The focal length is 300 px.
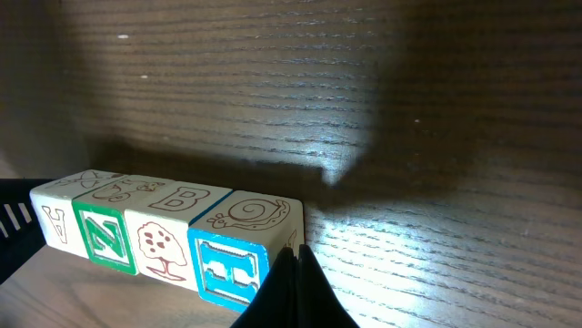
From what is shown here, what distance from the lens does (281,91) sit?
0.328 ft

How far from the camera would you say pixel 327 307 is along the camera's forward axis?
0.060 m

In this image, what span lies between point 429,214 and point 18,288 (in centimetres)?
33.2

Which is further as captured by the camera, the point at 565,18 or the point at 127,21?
the point at 127,21

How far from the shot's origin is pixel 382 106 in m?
0.089

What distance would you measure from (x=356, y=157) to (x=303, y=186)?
2.3 centimetres

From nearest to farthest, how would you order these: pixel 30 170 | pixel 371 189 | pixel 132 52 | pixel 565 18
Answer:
pixel 565 18 → pixel 371 189 → pixel 132 52 → pixel 30 170

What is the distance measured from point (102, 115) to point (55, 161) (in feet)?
0.186

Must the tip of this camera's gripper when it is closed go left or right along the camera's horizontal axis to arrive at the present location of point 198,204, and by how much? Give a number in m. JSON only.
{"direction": "left", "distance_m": 0.033}

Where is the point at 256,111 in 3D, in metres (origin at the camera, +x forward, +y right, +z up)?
(0.106, -0.011, 0.018)

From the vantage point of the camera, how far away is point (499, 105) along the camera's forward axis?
7.7cm

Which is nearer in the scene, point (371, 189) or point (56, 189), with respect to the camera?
point (371, 189)

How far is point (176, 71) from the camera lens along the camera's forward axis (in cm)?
11.4

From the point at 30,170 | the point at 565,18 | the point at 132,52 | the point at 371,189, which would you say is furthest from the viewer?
the point at 30,170

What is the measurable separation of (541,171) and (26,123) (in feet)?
0.770

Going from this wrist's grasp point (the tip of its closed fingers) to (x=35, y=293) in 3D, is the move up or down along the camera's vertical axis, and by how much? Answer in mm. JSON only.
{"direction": "down", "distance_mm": 73}

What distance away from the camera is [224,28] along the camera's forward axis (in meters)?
0.101

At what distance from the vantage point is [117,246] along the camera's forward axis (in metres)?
0.114

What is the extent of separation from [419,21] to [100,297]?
0.240 m

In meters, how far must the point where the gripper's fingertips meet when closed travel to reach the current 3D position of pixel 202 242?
0.029

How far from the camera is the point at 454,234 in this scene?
0.304 feet

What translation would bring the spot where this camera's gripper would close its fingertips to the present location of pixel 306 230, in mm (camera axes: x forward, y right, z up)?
(19, 7, 9)

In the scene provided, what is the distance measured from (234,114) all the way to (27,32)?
118 millimetres

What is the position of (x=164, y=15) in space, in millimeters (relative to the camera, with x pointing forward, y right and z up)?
(108, -46, 55)

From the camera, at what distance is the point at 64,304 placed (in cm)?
22.6

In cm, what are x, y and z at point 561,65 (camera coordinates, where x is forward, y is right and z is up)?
(7.0, 6.5, 2.3)

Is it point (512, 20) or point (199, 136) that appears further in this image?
point (199, 136)
